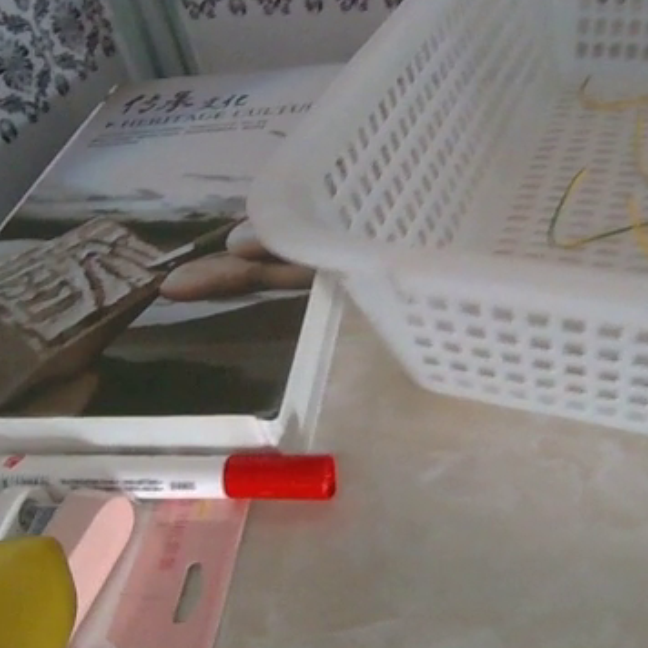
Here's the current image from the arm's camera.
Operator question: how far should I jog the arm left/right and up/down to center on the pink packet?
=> 9.2cm to the left, then 11.5cm down.
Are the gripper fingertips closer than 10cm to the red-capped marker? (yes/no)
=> No.
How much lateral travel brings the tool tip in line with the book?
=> 12.9cm to the left.
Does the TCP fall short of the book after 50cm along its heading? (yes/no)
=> No.
